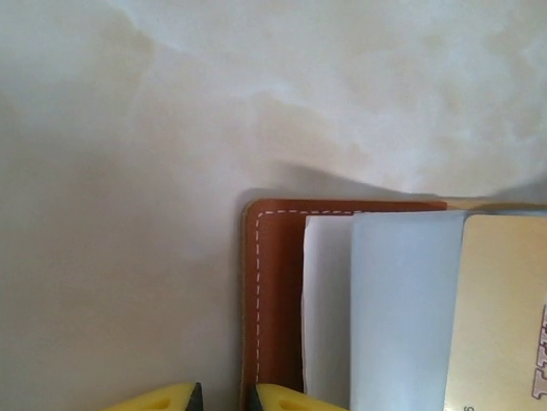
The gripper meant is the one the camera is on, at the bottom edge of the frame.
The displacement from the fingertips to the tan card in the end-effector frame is eight centimetres to the right, two centimetres down and two centimetres forward.
